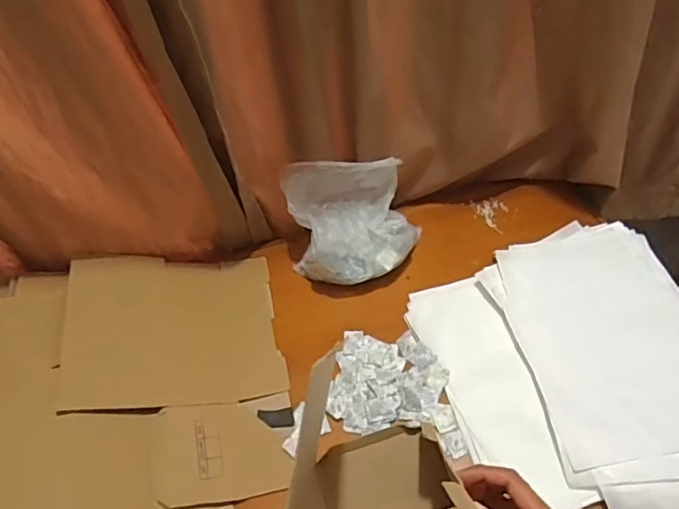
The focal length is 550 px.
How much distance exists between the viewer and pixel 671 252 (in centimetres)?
126.1

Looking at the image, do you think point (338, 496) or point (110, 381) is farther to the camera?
point (110, 381)

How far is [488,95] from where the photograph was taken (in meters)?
0.844

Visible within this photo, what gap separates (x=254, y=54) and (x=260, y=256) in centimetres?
35.9

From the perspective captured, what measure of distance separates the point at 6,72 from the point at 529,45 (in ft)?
2.300

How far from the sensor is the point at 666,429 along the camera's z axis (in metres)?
0.691

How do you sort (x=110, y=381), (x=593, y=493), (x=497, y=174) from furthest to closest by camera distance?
(x=497, y=174)
(x=110, y=381)
(x=593, y=493)

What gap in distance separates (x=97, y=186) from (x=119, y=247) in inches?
5.65

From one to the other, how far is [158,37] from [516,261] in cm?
61.2

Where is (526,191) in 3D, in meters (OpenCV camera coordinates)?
(0.354, -0.119, 1.029)

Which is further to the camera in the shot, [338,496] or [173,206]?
[173,206]

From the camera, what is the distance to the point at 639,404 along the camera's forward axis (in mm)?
714

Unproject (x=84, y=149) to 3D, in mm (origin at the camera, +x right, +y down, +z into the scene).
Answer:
(-341, -140, 739)

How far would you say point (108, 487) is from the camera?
69.0cm

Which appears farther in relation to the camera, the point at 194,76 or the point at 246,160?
the point at 246,160

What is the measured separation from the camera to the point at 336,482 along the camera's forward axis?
0.604 m

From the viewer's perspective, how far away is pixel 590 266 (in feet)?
2.817

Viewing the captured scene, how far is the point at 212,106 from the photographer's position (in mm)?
702

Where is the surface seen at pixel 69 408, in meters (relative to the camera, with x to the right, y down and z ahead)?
(-0.358, 0.205, 0.734)

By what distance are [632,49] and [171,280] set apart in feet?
2.487

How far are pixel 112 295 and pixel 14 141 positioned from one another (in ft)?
0.855

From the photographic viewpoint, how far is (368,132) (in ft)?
2.880

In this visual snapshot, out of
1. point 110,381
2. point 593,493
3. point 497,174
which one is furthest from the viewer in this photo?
point 497,174
